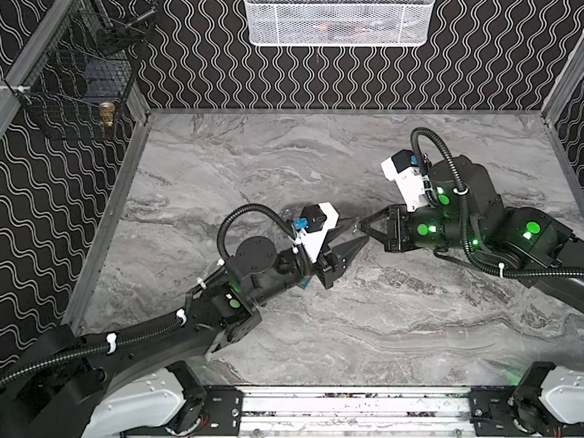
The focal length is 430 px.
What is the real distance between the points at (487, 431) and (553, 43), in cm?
88.8
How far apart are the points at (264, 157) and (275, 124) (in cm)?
12.3
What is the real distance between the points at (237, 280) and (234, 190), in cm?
50.8
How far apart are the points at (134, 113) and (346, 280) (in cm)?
77.9
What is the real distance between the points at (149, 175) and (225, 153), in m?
0.196
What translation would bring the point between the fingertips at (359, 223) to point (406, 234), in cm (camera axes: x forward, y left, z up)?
-8.6, -5.8, -0.2
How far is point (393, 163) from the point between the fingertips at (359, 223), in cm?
11.8
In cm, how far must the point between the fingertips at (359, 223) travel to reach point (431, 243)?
13.6
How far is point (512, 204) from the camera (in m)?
1.031
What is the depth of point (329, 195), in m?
1.050
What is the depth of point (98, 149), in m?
1.042
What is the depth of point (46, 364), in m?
0.422
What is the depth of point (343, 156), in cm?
112.7
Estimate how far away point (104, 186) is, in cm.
107.9
